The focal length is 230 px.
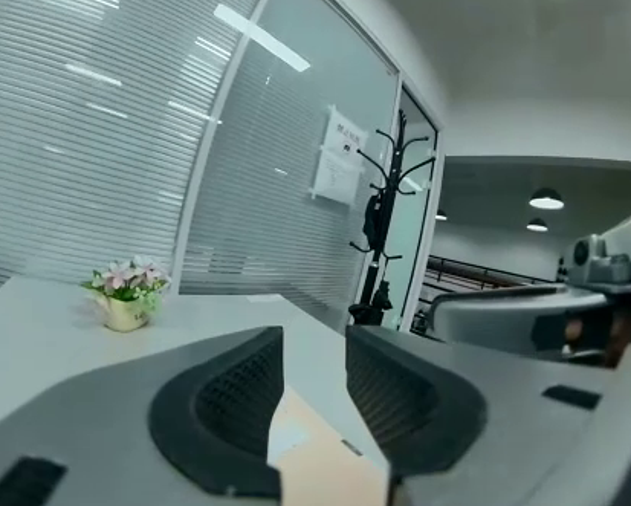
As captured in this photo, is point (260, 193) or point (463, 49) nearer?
point (260, 193)

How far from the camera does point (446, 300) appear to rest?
0.132 meters

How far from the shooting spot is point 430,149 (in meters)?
1.905

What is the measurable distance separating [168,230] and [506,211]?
639.3 centimetres

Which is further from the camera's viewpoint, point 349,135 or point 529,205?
point 529,205

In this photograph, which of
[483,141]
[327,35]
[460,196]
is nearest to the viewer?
[327,35]

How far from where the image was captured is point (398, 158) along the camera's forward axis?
99.3 cm

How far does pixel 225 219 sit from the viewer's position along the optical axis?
82.8 centimetres

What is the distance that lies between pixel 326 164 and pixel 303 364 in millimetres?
865

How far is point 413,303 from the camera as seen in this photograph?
2115 mm

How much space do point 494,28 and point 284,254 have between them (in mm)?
3132

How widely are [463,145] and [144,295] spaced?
8.578 feet

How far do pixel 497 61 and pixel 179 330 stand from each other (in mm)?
3366

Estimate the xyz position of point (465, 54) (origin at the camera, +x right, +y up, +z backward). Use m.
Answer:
(1.812, 2.258, -1.788)

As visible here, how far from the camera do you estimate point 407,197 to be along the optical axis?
178.2cm

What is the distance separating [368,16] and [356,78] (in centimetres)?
56.5

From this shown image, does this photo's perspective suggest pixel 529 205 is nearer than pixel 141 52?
No

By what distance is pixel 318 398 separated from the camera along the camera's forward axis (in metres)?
0.460

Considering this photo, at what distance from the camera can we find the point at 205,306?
0.737 m

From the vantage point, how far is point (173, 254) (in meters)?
0.724

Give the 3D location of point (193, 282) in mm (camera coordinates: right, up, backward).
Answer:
(-453, -120, -810)

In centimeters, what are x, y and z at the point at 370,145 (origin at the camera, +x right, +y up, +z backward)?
(33.1, 62.6, -123.8)

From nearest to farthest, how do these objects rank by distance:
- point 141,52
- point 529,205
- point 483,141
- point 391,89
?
1. point 141,52
2. point 391,89
3. point 483,141
4. point 529,205
